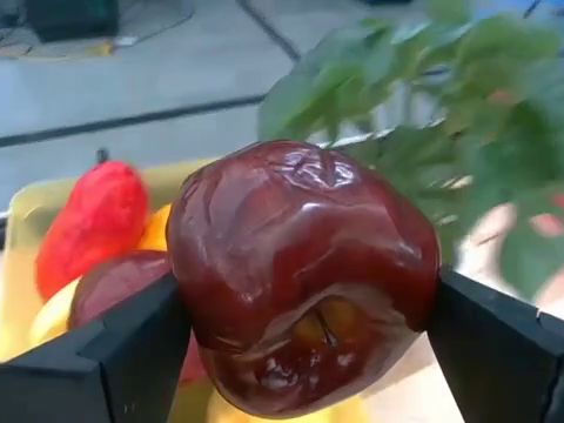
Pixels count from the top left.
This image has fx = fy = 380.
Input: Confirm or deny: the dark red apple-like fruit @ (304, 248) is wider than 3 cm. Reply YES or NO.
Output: YES.
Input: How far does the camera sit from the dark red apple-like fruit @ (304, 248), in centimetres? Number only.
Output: 8.0
